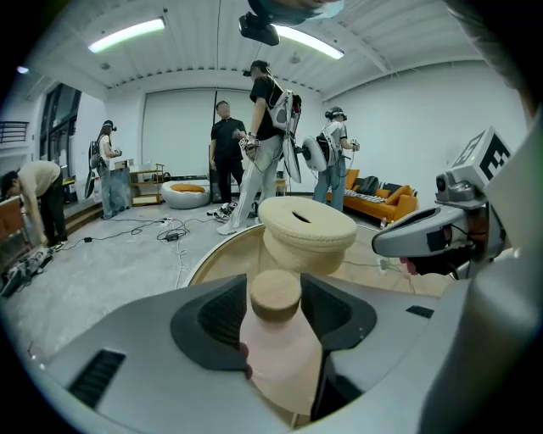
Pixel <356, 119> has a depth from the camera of 7.0 feet.
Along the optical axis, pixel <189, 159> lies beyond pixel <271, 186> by 4.0 feet.
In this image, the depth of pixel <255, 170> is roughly 3.7 feet.
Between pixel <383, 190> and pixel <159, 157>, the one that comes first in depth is pixel <383, 190>.
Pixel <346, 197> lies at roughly 6.7 feet from the camera.
